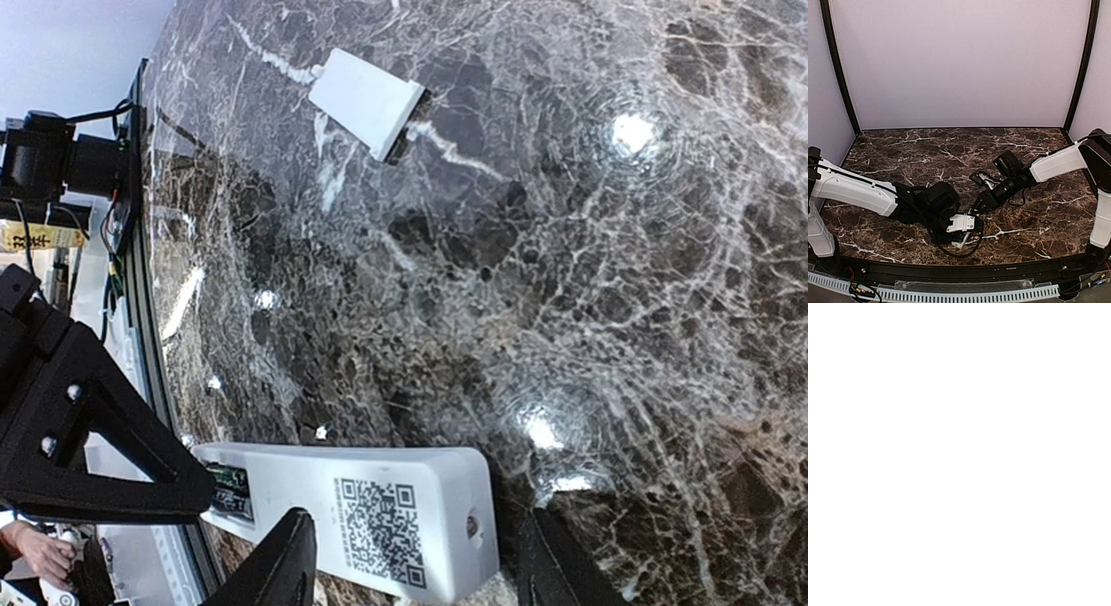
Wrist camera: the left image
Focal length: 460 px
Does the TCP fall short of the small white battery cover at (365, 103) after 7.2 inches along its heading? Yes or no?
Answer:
no
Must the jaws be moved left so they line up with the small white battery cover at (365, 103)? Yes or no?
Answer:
yes
